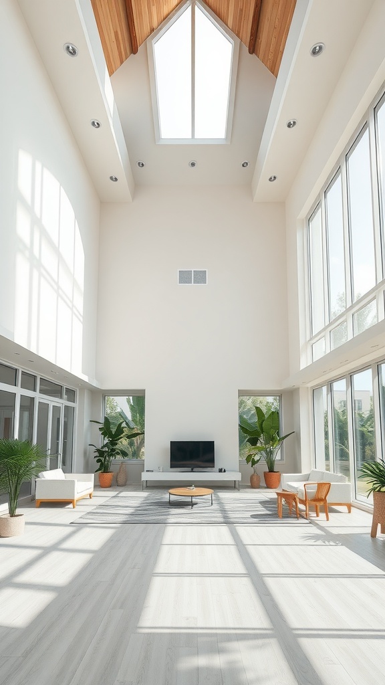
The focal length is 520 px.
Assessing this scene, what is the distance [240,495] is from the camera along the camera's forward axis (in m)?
10.9

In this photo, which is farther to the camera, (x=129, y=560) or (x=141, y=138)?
(x=141, y=138)

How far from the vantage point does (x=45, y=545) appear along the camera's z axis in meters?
5.98

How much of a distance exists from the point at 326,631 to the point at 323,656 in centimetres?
43

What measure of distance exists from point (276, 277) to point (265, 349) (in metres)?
1.85

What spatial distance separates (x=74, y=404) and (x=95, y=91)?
6.75 meters

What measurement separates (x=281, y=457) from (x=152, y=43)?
9856 millimetres

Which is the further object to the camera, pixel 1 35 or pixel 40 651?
pixel 1 35

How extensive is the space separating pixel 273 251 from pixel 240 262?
35.3 inches

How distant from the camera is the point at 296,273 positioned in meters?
12.1

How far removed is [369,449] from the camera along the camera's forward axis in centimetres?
814

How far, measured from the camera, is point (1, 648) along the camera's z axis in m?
3.18

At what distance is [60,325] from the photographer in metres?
9.63

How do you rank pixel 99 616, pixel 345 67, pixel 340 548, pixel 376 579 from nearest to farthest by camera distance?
1. pixel 99 616
2. pixel 376 579
3. pixel 340 548
4. pixel 345 67

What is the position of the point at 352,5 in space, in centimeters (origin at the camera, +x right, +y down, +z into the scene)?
(220, -462, 720)

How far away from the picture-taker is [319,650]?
318 centimetres

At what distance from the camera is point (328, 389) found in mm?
10555

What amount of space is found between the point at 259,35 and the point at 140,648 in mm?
11176

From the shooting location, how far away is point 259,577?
479 cm

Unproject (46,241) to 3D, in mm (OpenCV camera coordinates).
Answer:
(-2402, -1654, 8625)

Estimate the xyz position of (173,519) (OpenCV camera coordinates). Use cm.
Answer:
(-28, 264, 782)

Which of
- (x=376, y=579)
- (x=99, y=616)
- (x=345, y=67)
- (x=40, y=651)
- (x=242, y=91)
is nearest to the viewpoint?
(x=40, y=651)

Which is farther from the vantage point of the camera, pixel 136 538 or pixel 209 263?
pixel 209 263
